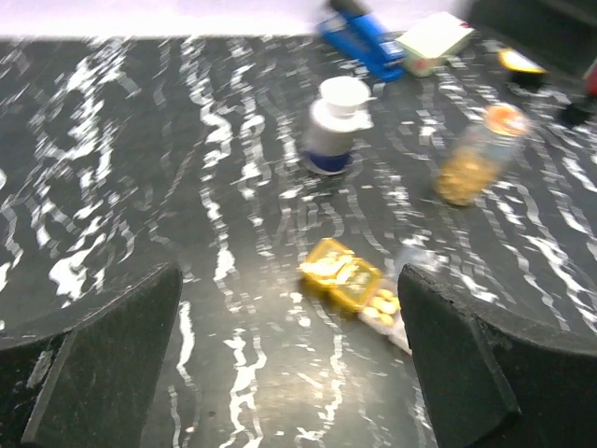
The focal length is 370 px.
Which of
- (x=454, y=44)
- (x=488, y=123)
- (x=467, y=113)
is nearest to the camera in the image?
(x=488, y=123)

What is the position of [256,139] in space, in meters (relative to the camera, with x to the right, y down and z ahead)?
(-0.039, -0.095, 0.402)

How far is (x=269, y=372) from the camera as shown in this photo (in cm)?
27.0

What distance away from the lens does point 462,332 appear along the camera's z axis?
9.2 cm

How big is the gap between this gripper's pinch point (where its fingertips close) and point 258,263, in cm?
17.2

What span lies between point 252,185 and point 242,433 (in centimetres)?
21.8

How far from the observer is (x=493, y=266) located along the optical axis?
0.34 meters

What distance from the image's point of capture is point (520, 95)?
19.98 inches

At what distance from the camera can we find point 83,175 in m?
0.35

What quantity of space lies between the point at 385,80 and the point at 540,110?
21.7 cm

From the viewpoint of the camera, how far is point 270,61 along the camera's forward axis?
48.7cm

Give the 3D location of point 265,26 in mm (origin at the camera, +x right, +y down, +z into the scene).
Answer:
(-38, -292, 531)

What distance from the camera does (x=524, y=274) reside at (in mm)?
343

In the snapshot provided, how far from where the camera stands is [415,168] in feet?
1.33

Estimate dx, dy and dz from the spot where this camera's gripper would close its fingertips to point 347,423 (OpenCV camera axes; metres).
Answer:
(0.041, 0.120, 0.108)

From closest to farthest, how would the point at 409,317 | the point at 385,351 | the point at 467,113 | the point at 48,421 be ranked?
the point at 48,421 < the point at 409,317 < the point at 385,351 < the point at 467,113

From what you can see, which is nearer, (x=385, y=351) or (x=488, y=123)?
(x=385, y=351)

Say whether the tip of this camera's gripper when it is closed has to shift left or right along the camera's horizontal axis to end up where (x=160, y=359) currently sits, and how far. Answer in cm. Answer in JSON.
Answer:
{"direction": "left", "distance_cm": 4.5}

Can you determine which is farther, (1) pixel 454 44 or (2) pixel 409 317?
(1) pixel 454 44

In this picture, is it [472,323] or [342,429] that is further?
[342,429]

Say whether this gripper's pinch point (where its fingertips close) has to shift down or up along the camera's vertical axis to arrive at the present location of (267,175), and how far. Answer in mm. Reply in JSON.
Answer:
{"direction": "up", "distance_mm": 72}

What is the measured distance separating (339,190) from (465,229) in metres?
0.13

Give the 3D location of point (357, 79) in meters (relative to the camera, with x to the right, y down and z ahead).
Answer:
(0.088, -0.195, 0.486)

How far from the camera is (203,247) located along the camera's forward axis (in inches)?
12.65

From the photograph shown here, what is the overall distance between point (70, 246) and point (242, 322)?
0.530 feet

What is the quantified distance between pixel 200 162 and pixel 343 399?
0.26m

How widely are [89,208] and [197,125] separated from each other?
0.14 meters
